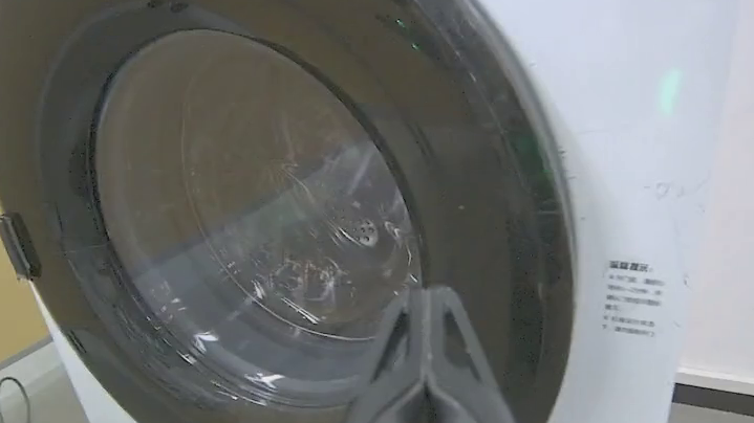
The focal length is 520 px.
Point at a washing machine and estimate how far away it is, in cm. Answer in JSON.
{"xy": [416, 164], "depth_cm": 26.8}
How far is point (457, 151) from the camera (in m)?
0.251
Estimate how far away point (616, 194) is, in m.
0.272
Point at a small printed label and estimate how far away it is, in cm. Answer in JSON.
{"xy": [636, 290], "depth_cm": 29.0}
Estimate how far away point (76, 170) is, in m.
0.416
